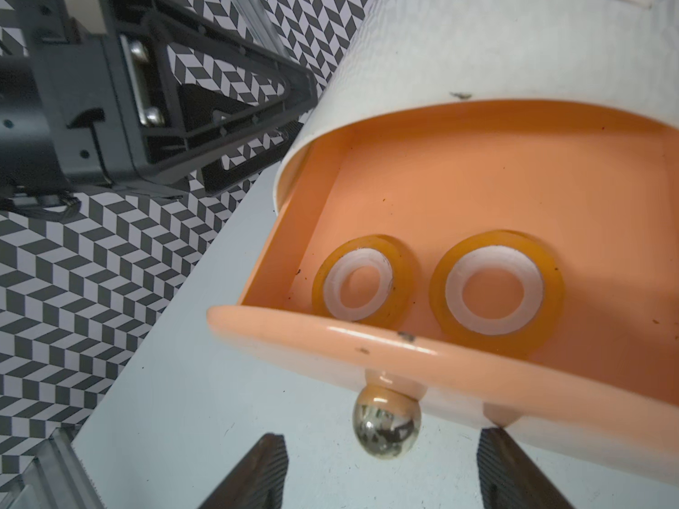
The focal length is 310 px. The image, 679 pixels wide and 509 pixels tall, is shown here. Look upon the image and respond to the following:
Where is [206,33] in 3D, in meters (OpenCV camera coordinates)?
(-0.057, -0.088, 0.136)

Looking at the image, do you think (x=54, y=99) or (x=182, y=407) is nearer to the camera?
(x=54, y=99)

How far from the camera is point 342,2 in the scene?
49.4cm

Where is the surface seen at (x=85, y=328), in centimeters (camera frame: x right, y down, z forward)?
(-41.0, 11.2, 51.1)

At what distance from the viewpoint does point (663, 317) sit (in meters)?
0.103

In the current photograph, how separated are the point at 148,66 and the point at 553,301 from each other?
0.594ft

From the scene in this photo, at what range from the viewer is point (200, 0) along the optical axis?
0.543 meters

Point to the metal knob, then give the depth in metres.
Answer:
(386,428), 0.083 metres

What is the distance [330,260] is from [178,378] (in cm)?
38.8

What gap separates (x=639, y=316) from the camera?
4.16 inches

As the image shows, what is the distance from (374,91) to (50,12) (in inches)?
4.55

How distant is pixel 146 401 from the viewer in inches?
17.34

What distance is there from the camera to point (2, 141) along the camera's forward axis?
0.129 m

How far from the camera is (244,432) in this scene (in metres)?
0.346

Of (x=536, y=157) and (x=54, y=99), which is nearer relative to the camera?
(x=54, y=99)

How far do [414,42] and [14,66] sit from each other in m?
0.149

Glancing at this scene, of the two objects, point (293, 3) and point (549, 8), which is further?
point (293, 3)

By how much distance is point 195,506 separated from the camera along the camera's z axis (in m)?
0.331
